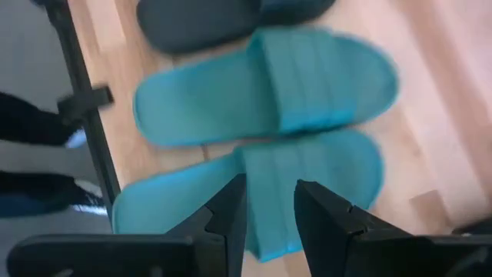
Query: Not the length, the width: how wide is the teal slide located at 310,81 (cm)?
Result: 9.6 cm
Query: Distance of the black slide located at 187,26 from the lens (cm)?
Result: 26.3 cm
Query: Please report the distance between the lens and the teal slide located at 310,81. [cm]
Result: 22.0 cm
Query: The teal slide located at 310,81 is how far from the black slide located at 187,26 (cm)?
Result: 14.4 cm
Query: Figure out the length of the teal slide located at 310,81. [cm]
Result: 25.8 cm
